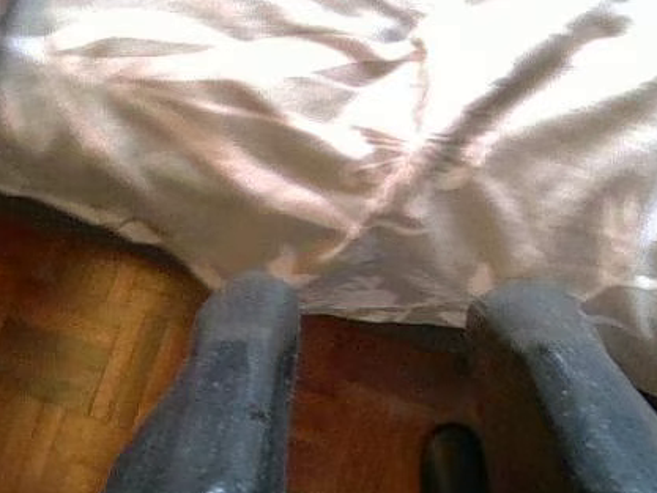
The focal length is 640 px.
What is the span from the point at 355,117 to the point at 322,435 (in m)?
0.50

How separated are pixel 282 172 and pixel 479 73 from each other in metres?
0.10

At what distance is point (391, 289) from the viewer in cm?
33.1

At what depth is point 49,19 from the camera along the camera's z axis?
292 mm

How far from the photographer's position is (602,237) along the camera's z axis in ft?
0.92

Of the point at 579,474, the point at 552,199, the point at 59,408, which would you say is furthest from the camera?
the point at 59,408

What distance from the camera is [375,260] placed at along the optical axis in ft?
1.02

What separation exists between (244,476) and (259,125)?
9.69 inches

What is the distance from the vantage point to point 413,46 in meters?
0.29

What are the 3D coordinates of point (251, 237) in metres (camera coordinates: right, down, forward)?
(-0.040, -0.005, 0.328)

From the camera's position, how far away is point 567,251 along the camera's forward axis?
28.4 cm

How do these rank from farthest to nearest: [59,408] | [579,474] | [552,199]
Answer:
1. [59,408]
2. [552,199]
3. [579,474]

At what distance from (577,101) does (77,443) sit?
65.7cm

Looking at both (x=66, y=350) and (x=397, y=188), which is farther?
(x=66, y=350)

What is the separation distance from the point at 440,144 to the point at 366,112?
3.6 cm

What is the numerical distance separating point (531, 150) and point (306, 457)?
52.2 cm

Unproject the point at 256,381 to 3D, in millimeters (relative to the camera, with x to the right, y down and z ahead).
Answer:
(-8, 15, 69)

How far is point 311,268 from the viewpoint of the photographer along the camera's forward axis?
13.05 inches

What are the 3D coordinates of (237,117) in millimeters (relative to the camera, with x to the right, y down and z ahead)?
(-41, -58, 291)

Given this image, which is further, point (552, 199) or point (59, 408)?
point (59, 408)

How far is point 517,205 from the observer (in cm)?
28.0

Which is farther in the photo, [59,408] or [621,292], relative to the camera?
[59,408]

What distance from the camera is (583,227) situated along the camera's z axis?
0.28 metres
